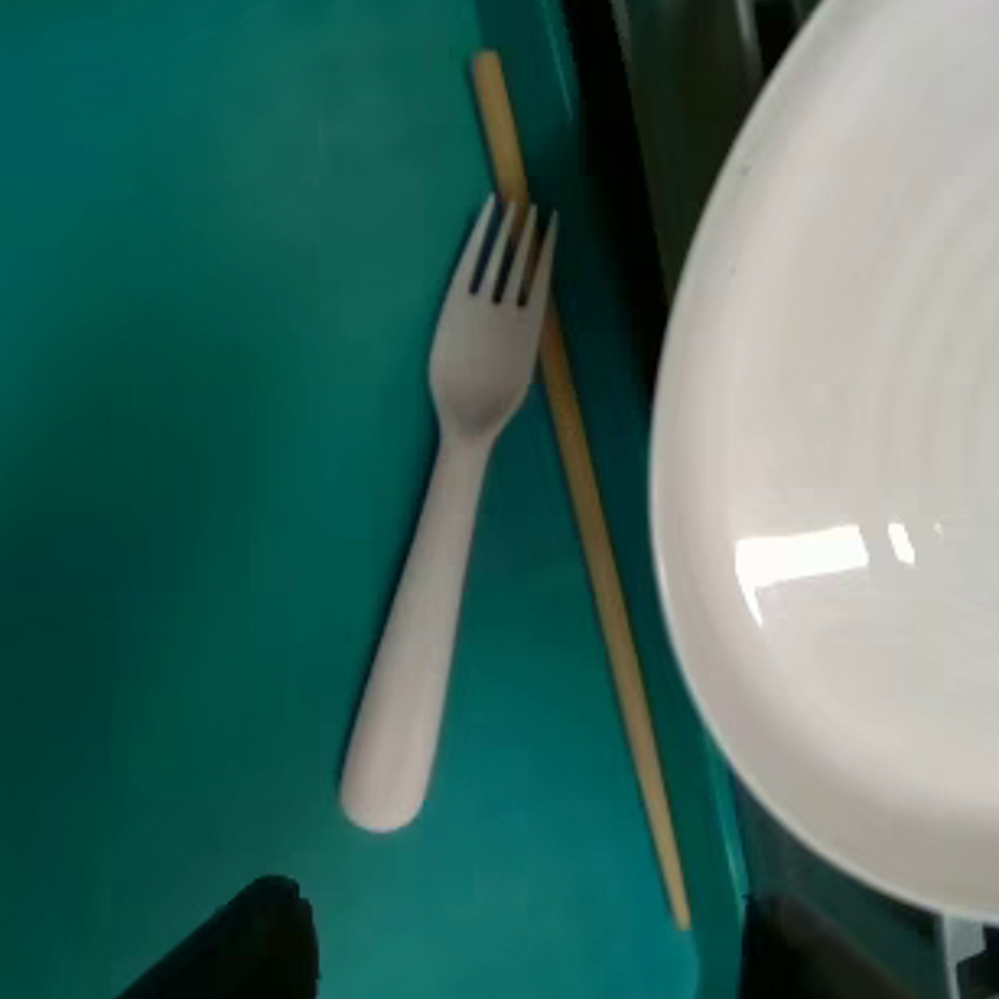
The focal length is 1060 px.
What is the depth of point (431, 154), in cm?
25.0
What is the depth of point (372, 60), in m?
0.243
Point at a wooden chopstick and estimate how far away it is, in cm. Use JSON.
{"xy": [502, 135], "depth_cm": 25.0}
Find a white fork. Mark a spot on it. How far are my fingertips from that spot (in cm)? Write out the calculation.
Where the fingertips would meet: pixel (519, 930), depth: about 9.5 cm
White fork: pixel (486, 330), depth: about 25.6 cm
Ahead = object depth - fingertip depth = 25.6 - 9.5 = 16.1 cm
Right of the fingertips: about -1.0 cm
Down from the fingertips: about -8.8 cm
Straight-line distance = sqrt(ahead^2 + right^2 + down^2) = sqrt(16.1^2 + (-1.0)^2 + (-8.8)^2) = 18.4 cm
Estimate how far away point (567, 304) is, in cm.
26.2
